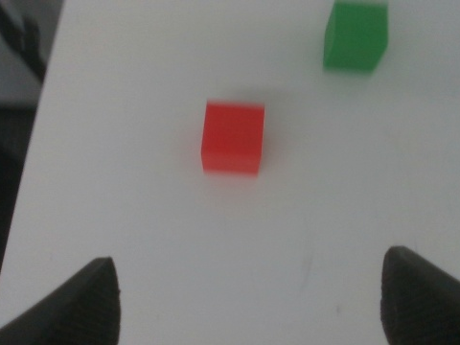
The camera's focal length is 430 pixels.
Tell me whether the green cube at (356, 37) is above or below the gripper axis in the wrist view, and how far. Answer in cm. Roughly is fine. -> up 4
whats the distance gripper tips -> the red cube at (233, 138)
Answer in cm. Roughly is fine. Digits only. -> 24
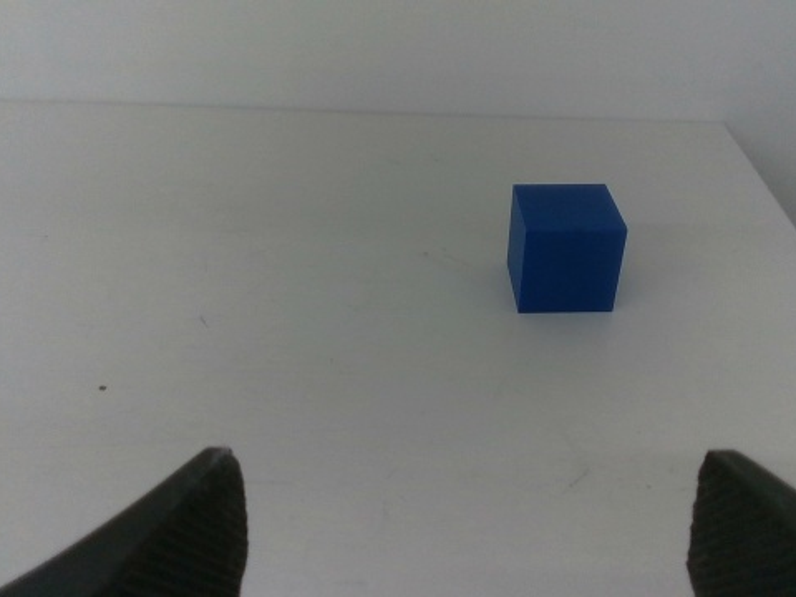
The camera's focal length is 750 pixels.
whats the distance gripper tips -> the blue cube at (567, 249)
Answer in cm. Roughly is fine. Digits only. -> 27
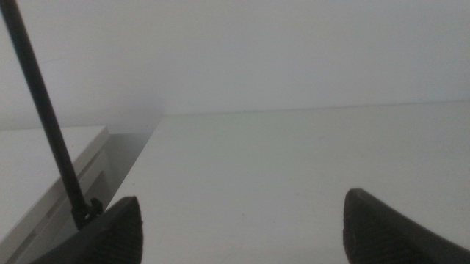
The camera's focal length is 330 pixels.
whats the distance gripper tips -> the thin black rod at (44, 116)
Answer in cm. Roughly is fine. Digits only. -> 37
